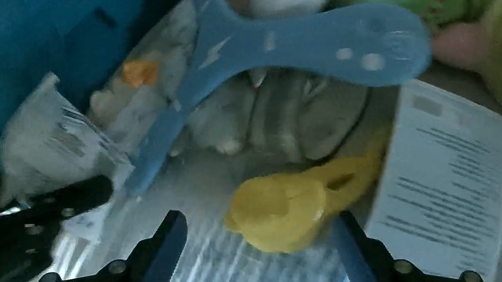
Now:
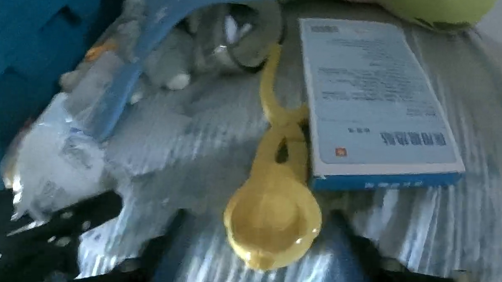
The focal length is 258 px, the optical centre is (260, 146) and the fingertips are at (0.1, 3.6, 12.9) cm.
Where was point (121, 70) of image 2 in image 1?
[161, 113]
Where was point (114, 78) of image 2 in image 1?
[153, 123]
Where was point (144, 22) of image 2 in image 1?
[191, 55]
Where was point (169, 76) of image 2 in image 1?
[219, 140]
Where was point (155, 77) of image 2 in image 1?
[201, 136]
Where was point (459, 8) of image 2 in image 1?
out of view
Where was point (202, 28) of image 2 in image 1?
[268, 83]
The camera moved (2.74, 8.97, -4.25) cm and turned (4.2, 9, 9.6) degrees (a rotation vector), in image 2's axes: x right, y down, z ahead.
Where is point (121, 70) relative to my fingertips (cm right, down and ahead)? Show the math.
Same point in image 1: (161, 113)
Lens distortion: too large to triangulate
Depth ≈ 22.5 cm
Right of the camera ≈ -14.1 cm
Down from the camera ≈ -7.7 cm
From the fingertips = (right, down, depth) - fingertips = (-14.1, -7.7, 22.5) - (0.1, 3.6, 12.9) = (-14.2, -11.3, 9.6) cm
Between the fingers? no
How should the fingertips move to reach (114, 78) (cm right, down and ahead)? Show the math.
Same point in image 1: (153, 123)
Lens distortion: too large to triangulate
Depth ≈ 22.6 cm
Right of the camera ≈ -14.9 cm
Down from the camera ≈ -6.9 cm
From the fingertips = (right, down, depth) - fingertips = (-14.9, -6.9, 22.6) - (0.1, 3.6, 12.9) = (-15.0, -10.5, 9.7) cm
Between the fingers? no
